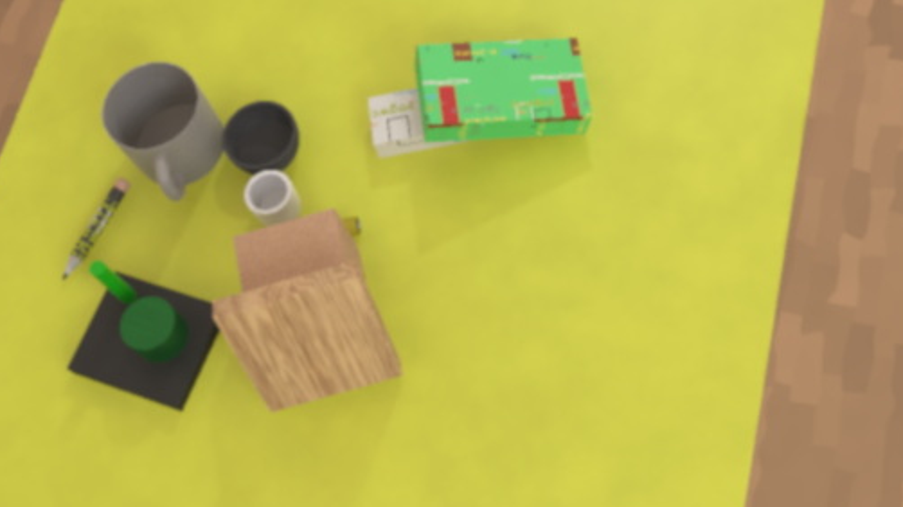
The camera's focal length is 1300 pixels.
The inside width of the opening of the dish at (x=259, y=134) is 54 mm.
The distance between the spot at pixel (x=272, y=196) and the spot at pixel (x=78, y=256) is 155 mm.
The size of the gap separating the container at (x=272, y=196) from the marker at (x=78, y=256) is 106 mm.
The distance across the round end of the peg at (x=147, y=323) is 41 mm.
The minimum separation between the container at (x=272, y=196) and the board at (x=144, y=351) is 72 mm.
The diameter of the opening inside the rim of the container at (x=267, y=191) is 30 mm.
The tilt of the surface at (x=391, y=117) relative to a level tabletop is 0°.
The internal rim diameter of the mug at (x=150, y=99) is 74 mm.
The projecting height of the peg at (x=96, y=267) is 57 mm.
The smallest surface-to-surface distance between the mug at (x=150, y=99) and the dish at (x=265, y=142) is 6 mm.
